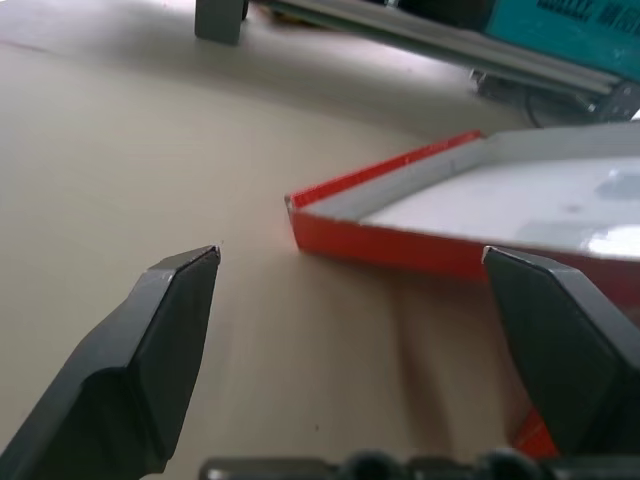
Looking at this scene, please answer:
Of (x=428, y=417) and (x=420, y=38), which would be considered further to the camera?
(x=420, y=38)

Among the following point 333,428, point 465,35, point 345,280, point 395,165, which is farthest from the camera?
point 465,35

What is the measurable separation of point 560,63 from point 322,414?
0.406 metres

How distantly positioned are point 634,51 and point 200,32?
1.327ft

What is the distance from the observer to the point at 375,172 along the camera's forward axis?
9.12 inches

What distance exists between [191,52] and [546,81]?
1.106ft

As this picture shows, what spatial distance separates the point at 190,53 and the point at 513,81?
1.071ft

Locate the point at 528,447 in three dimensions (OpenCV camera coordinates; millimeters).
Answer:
(71, 69, 132)

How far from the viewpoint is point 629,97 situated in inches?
15.76

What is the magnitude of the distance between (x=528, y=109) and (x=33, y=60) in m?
0.461

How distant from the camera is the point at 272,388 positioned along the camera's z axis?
132 millimetres

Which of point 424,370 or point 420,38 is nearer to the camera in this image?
point 424,370

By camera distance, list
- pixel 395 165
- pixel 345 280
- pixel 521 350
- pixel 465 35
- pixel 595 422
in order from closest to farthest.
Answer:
pixel 595 422, pixel 521 350, pixel 345 280, pixel 395 165, pixel 465 35

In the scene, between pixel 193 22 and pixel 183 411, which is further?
pixel 193 22

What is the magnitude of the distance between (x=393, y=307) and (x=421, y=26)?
0.915 feet

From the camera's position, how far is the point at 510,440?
14.2 centimetres

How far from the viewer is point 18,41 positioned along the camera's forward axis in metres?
0.265

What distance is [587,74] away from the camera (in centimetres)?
38.2

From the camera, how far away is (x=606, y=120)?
0.423 meters

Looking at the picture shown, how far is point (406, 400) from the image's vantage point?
14.3 cm

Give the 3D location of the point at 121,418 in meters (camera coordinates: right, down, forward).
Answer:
(-0.031, 0.028, 0.062)

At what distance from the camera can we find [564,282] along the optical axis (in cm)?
7.4

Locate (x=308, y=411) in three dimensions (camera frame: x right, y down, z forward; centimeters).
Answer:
(-0.3, 5.6, 13.0)
